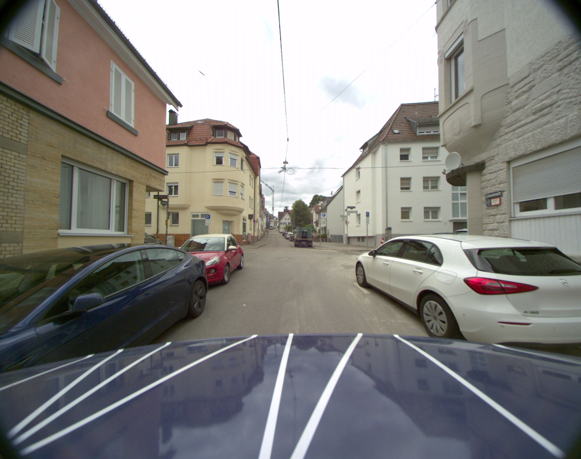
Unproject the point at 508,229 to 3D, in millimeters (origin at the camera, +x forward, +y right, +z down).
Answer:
(5397, 5745, -67)

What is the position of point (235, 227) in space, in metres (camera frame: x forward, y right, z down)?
(22.08, -6.08, -0.50)

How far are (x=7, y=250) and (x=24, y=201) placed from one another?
1.04 m

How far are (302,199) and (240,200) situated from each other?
149ft

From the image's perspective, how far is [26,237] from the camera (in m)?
4.40

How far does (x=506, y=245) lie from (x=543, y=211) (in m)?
1.11

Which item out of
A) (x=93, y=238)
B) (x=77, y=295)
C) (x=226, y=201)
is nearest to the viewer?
(x=77, y=295)

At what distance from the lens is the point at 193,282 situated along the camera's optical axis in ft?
12.2

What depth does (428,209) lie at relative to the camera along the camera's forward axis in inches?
733

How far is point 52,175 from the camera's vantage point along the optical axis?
4.85 metres

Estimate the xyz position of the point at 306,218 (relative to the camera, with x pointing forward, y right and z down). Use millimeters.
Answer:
(63043, 4485, -4059)

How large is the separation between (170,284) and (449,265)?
4033 millimetres

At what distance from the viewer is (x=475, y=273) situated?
8.13ft

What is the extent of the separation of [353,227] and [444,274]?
23.6m

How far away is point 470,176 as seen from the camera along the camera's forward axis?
620 cm

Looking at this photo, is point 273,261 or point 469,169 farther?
point 273,261

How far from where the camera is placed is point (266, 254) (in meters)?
13.8

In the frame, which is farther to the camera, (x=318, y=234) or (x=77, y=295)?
(x=318, y=234)

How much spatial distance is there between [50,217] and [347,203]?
26.6 meters

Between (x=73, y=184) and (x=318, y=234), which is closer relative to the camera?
(x=73, y=184)

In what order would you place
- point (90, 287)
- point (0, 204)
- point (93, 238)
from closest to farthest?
point (90, 287) → point (0, 204) → point (93, 238)

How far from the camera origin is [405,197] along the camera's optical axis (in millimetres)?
18613

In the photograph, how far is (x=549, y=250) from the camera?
15.0 feet
